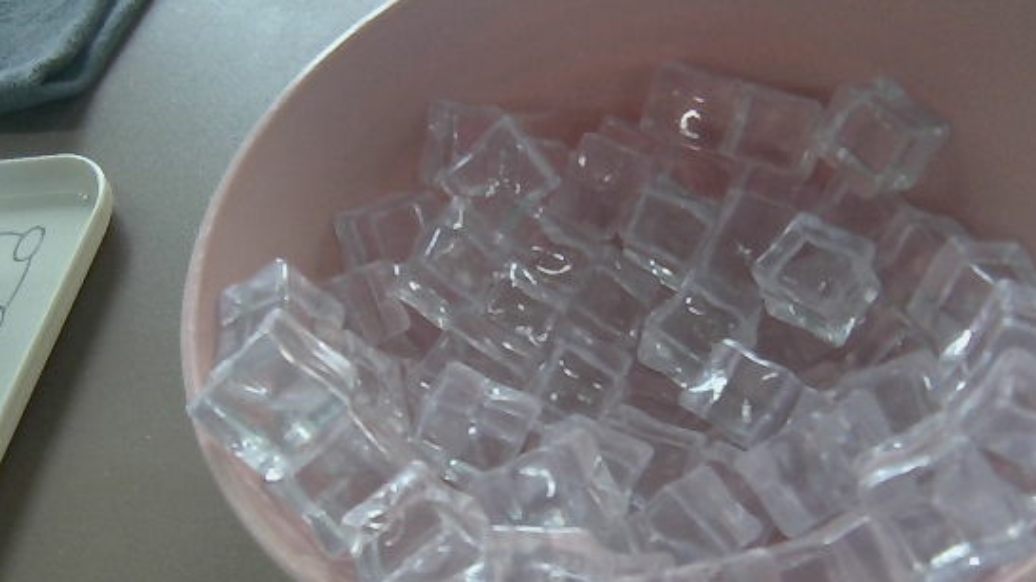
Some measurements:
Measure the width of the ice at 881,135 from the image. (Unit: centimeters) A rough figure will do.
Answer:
About 3 cm.
